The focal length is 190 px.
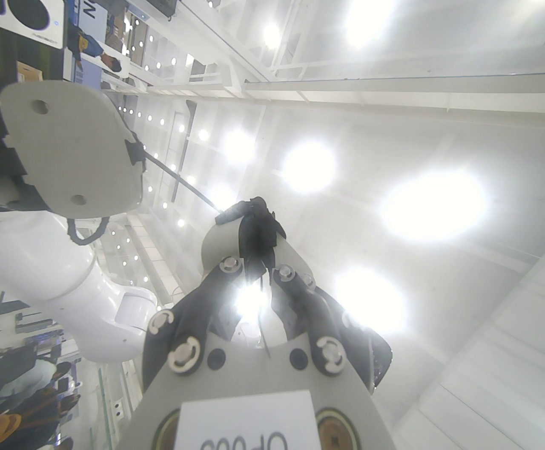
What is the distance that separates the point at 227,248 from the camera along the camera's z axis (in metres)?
0.106

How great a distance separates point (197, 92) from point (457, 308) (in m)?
8.310

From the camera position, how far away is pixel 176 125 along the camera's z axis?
6.193 meters

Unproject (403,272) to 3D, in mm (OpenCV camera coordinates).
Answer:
(3006, 1029, 4029)

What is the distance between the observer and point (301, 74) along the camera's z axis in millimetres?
4596

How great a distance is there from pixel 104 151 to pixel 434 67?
4796mm

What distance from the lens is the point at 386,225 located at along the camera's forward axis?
396.1cm

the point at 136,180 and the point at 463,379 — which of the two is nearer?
the point at 136,180

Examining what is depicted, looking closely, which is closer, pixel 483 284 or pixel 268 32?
pixel 483 284

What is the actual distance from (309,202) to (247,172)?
76.92 inches

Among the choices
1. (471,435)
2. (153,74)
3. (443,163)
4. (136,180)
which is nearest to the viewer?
(136,180)

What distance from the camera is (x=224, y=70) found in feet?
17.220

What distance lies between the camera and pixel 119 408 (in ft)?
14.149

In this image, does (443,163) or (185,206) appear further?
(185,206)

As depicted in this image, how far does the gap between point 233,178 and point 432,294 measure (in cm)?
536.2

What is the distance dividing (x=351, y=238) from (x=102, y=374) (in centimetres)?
668.6

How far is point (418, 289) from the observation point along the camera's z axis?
398.2 cm

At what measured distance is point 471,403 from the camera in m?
3.802

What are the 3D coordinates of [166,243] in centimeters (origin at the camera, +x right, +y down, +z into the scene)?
(-312.7, 65.1, 618.7)

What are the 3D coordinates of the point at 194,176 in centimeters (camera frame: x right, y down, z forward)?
(-212.7, -148.0, 598.9)

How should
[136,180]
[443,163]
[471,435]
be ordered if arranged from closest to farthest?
1. [136,180]
2. [443,163]
3. [471,435]

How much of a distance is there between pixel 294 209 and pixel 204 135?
3.678 m

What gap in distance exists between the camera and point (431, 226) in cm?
366.3
